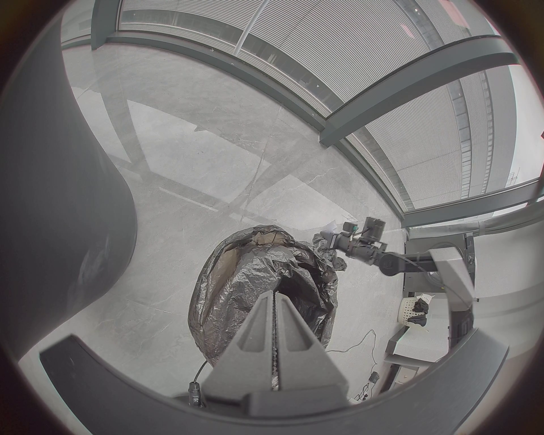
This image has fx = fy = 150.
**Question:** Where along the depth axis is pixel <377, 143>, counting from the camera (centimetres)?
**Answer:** approximately 73.0 cm

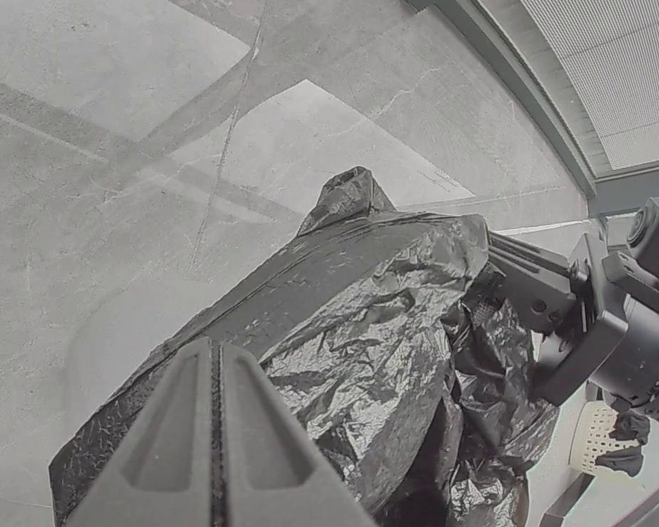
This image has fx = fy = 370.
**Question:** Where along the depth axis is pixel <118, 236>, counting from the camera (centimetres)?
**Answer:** approximately 29.2 cm

